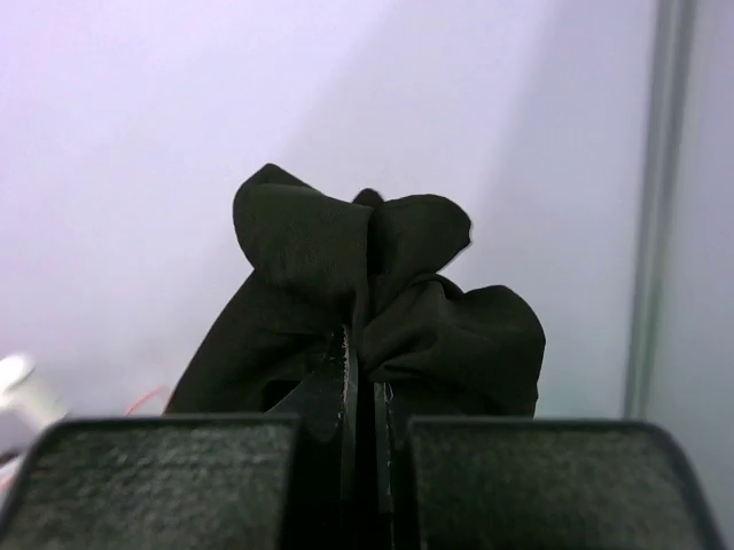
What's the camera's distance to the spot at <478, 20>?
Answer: The spot at <478, 20> sits about 460mm away.
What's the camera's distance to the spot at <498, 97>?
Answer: The spot at <498, 97> sits about 498mm away.
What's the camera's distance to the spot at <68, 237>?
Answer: The spot at <68, 237> sits about 512mm away.
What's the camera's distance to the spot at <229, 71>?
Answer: The spot at <229, 71> sits about 456mm away.
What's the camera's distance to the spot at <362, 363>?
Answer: The spot at <362, 363> sits about 109mm away.
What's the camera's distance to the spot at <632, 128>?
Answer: The spot at <632, 128> sits about 529mm away.
